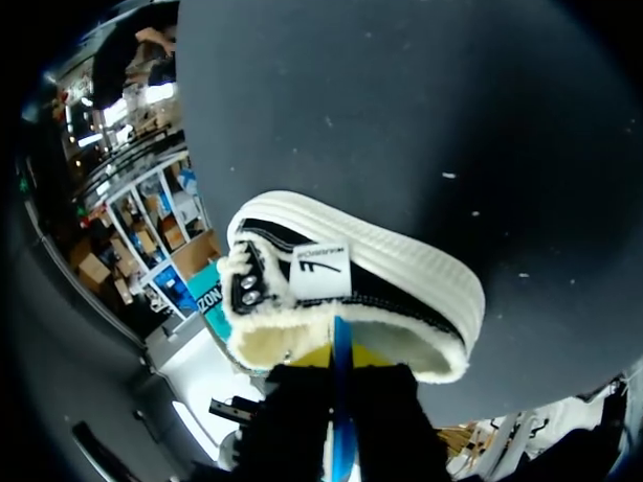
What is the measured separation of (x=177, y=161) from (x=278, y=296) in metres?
2.682

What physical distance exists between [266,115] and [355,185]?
3.99 inches

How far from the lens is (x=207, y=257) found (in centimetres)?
224.1

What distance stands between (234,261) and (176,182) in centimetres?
267.4

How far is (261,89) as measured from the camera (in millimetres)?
146

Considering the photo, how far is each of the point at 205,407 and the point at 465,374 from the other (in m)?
3.956

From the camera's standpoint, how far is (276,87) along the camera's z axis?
0.442 feet

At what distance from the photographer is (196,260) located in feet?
7.233

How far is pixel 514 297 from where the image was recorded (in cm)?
8.7

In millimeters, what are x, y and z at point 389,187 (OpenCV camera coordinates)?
(39, -31, 121)

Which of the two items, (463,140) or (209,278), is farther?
(209,278)

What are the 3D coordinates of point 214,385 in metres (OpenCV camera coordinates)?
(-1.812, 2.279, 2.688)

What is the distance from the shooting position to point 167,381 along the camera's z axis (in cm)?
261.9

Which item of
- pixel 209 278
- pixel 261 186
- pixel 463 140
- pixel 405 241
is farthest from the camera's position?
pixel 209 278

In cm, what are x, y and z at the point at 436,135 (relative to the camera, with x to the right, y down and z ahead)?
(5.2, -5.1, 8.5)

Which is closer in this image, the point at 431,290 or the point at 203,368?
the point at 431,290

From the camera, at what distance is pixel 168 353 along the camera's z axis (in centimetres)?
283.4

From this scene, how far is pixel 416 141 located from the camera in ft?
0.309

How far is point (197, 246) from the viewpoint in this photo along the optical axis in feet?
7.201

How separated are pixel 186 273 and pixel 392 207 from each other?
8.707ft

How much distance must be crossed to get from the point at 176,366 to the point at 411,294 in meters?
4.470

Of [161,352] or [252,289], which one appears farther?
[161,352]

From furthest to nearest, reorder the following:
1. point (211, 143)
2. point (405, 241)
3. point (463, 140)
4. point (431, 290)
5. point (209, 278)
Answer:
point (209, 278) > point (211, 143) > point (405, 241) > point (431, 290) > point (463, 140)
